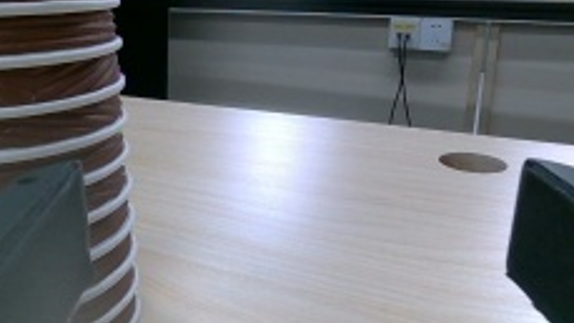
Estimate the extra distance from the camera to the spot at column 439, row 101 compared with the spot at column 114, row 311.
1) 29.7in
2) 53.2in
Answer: 2)
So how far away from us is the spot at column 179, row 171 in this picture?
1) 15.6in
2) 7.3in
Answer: 1)
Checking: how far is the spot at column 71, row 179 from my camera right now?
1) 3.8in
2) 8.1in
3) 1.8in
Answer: 1)
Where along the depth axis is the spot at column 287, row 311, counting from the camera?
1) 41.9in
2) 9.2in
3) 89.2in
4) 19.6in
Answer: 2)
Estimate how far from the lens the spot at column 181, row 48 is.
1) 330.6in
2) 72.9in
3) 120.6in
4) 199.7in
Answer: 2)
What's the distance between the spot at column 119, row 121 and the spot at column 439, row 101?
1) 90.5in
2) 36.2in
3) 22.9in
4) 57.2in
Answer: 4)
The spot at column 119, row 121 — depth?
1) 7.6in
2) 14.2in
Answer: 1)
